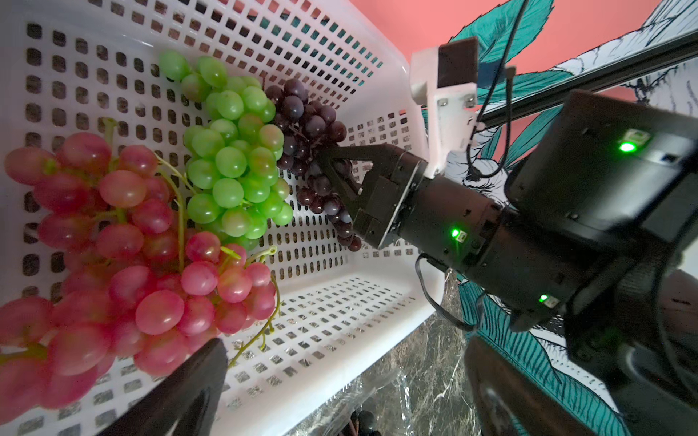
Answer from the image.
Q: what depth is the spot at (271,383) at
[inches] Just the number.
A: 5.0
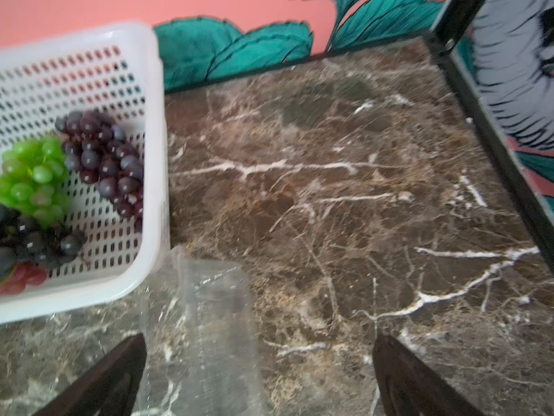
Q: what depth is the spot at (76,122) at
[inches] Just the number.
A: 9.7
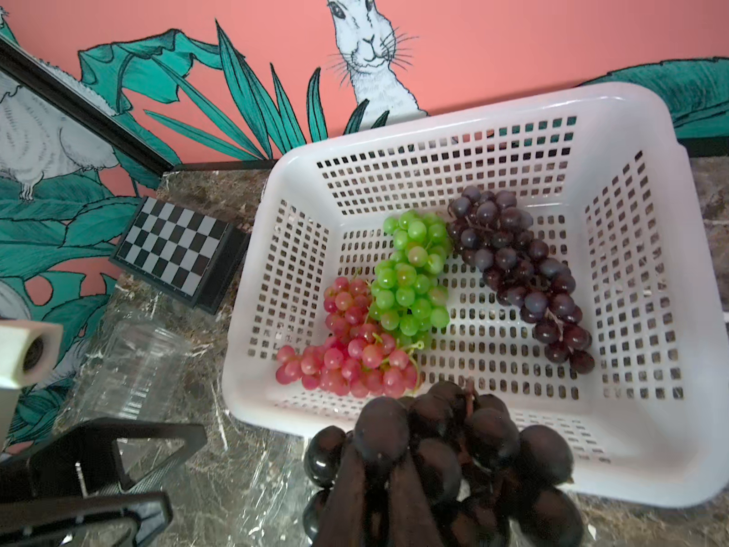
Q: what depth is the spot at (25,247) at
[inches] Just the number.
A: 19.9
